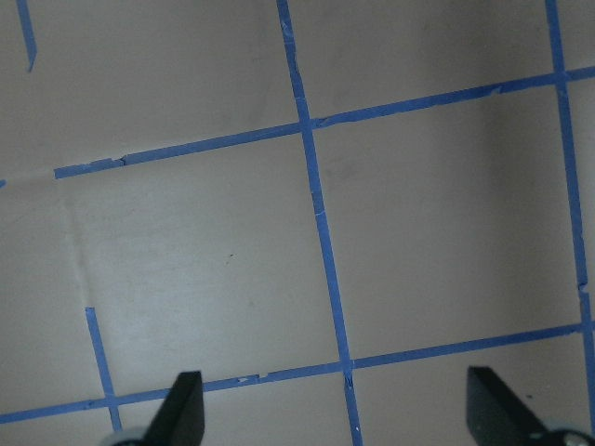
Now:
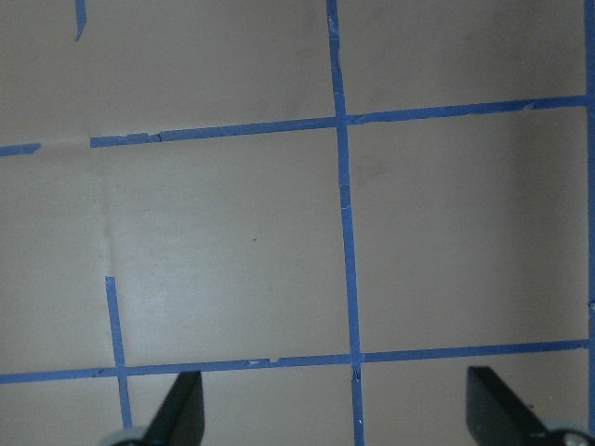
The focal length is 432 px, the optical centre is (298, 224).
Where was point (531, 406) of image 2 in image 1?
[529, 397]
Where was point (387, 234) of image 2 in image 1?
[365, 236]
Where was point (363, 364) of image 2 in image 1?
[354, 371]
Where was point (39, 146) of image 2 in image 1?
[4, 183]
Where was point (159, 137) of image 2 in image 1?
[123, 161]
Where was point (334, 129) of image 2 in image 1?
[299, 135]
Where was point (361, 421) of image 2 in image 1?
[358, 428]
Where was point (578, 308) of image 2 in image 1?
[569, 292]
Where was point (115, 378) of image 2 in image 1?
[106, 409]
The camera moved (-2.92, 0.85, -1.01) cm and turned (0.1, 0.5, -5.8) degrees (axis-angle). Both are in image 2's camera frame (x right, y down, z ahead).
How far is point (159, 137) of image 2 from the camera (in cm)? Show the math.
Same point in image 1: (123, 161)
Lens distortion: small
With the camera's turn undone = (123, 161) rotated by (-0.1, -0.5, 5.8) degrees = (126, 144)
Parallax in x = 126 − 159 = -33 px
Pixels from centre = 126 − 298 = -172 px
Depth = (focal length × move right − pixels from centre × move ahead) / parallax = (432 × (-2.92) − (-172) × (-1.01)) / (-33) = (-1261.44 − 173.72) / (-33) = -1435.16 / (-33) = 43.5 cm
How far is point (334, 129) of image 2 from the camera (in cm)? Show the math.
Same point in image 1: (299, 135)
Lens distortion: small
With the camera's turn undone = (299, 135) rotated by (-0.1, -0.5, 5.8) degrees = (304, 136)
Parallax in x = 304 − 334 = -30 px
Pixels from centre = 304 − 298 = 6 px
Depth = (focal length × move right − pixels from centre × move ahead) / parallax = (432 × (-2.92) − 6 × (-1.01)) / (-30) = (-1261.44 − (-6.06)) / (-30) = -1255.38 / (-30) = 41.8 cm
